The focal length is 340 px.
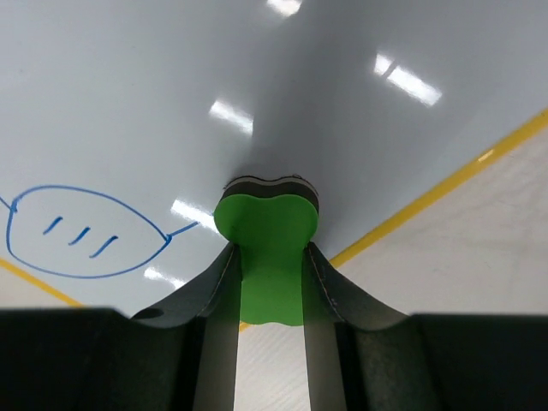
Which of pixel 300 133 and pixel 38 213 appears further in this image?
pixel 38 213

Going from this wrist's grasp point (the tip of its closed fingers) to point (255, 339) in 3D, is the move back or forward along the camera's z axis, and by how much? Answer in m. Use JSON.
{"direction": "forward", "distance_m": 0.051}

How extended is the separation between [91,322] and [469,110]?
0.417ft

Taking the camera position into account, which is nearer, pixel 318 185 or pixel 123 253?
pixel 318 185

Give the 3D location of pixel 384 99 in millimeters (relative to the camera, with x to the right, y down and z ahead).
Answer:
(38, -39, 116)

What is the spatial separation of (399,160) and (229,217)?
0.070 m

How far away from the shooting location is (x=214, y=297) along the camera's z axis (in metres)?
0.085

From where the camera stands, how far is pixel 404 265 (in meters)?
0.156

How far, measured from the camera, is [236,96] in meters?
0.121

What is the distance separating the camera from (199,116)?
0.127 meters

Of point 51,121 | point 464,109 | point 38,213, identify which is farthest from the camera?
point 38,213

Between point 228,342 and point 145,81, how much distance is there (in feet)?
0.314

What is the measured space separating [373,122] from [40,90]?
0.128 metres

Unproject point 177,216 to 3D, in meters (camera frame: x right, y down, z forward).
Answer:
(-0.045, 0.003, 0.155)

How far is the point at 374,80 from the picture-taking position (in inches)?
4.44

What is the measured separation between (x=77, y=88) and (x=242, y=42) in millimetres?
67

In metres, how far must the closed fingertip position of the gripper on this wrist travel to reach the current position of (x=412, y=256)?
0.064

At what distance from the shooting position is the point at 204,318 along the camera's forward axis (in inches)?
2.64

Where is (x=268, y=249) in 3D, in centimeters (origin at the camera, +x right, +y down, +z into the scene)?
(-0.3, 1.6, 14.0)

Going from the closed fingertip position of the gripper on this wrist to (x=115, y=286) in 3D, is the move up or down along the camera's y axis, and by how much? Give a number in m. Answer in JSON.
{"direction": "down", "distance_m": 0.026}

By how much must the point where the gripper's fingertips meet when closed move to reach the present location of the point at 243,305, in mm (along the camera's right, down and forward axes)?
(-13, 26, 2)

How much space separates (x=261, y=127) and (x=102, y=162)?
0.072 meters

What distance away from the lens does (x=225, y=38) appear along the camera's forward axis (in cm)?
11.1

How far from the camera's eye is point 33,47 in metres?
0.120

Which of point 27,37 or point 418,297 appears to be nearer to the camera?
point 27,37

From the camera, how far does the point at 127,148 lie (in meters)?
0.138

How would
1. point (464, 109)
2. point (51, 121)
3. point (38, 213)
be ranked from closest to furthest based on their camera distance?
point (464, 109) < point (51, 121) < point (38, 213)
